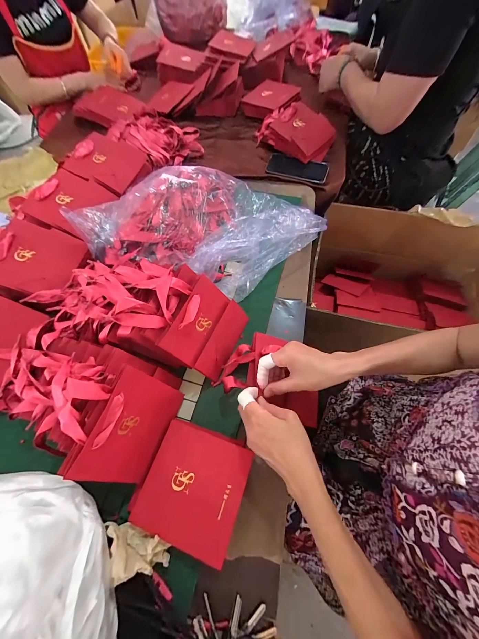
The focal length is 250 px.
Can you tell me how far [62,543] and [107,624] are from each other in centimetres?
10.1

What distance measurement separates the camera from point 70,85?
0.875m

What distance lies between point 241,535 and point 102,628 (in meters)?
0.173

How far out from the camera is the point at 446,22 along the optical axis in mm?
535

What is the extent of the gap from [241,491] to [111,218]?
20.26 inches

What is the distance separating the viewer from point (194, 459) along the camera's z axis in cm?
37.7

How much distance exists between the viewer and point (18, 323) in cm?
44.8

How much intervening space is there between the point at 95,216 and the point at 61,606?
0.531 meters

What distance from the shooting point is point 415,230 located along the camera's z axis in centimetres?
79.9

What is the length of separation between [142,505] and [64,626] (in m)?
0.120

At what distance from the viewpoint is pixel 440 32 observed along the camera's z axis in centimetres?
55.5

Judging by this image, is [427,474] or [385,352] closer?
[427,474]

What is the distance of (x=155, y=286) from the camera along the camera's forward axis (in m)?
0.383

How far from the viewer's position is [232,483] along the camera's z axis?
361 mm

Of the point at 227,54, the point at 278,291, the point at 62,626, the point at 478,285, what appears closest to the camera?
the point at 62,626

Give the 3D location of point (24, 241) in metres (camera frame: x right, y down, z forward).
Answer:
(-0.417, -0.150, 0.484)

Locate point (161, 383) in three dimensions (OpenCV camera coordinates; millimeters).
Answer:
(-123, 101, 393)

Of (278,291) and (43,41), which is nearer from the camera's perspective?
(278,291)

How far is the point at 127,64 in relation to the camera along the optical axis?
0.869 metres

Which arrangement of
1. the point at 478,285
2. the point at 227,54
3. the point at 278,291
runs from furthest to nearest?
the point at 227,54
the point at 478,285
the point at 278,291

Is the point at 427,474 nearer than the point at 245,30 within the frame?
Yes

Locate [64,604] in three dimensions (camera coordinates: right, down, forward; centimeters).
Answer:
(-16.4, 26.7, 23.5)

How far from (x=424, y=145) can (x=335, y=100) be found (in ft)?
0.971
